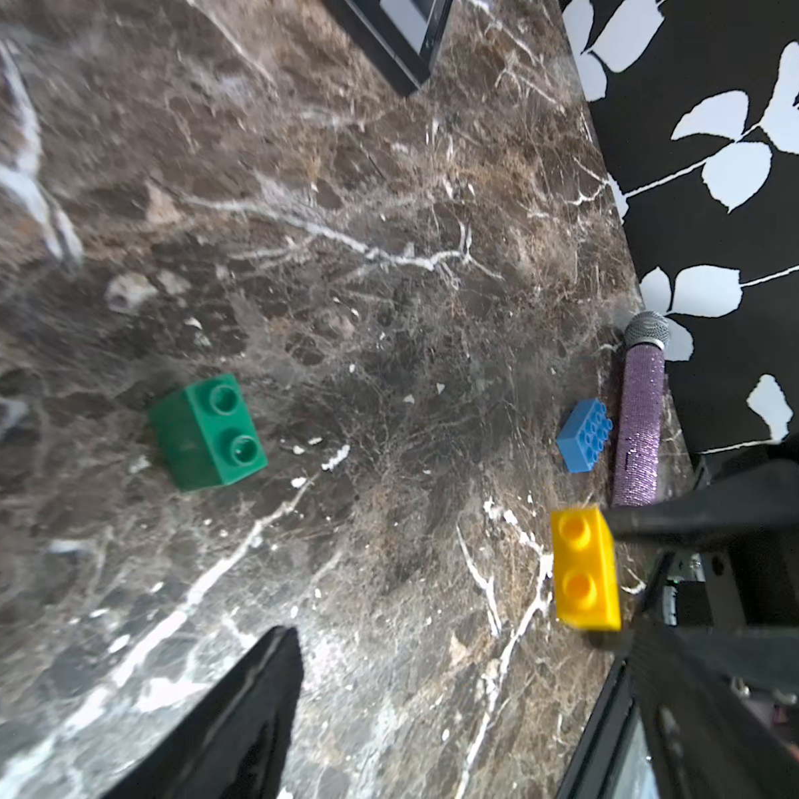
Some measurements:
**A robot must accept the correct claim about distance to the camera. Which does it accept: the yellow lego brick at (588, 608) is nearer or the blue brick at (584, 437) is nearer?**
the yellow lego brick is nearer

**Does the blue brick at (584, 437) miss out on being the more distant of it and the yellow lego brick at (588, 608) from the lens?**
no

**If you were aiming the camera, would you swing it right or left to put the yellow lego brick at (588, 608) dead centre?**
right

